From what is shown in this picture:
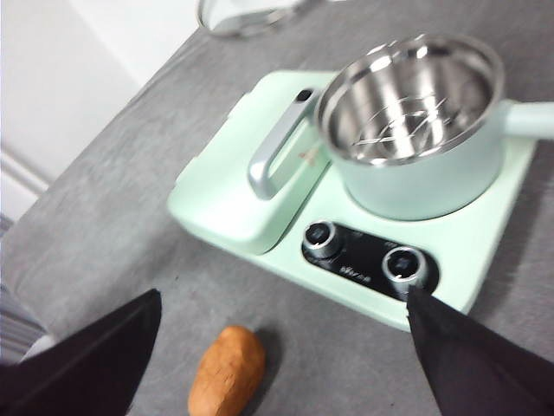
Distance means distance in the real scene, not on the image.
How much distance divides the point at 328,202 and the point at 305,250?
6.1 cm

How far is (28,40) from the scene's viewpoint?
1.147 metres

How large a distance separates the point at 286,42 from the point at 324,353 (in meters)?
0.624

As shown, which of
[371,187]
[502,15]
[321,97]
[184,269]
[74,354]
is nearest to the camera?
[74,354]

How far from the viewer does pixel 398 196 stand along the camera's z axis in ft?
1.088

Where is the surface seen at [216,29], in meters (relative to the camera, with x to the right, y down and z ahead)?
(-0.168, -0.441, 0.978)

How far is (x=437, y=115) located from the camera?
366mm

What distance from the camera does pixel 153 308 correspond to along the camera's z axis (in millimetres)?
116

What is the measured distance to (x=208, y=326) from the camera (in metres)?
0.454

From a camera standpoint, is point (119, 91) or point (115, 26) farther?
point (119, 91)

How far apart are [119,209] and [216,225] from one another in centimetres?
33.8

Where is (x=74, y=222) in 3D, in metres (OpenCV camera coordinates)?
(-0.379, 0.028, 0.711)

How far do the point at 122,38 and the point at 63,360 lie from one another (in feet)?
4.630

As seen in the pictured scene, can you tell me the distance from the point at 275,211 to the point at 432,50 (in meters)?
0.206

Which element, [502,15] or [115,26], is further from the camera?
[115,26]

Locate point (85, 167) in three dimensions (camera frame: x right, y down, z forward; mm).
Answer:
(-417, -82, 823)

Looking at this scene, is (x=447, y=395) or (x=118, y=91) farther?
(x=118, y=91)

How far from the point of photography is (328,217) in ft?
1.311

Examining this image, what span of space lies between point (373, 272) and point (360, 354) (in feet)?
0.271

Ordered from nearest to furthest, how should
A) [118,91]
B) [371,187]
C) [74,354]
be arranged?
[74,354], [371,187], [118,91]

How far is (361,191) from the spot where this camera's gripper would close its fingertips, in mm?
248

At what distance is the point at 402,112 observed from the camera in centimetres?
38.5

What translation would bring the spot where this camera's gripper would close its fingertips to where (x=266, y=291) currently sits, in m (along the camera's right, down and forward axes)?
(-0.021, 0.068, 0.325)

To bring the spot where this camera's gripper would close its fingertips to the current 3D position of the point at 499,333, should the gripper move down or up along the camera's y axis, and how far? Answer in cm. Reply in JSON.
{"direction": "down", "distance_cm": 7.6}

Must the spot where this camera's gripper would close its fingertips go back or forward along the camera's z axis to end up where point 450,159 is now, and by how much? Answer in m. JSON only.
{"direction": "forward", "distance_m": 0.173}

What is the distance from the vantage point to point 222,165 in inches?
18.58

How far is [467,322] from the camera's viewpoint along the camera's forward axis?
0.316 feet
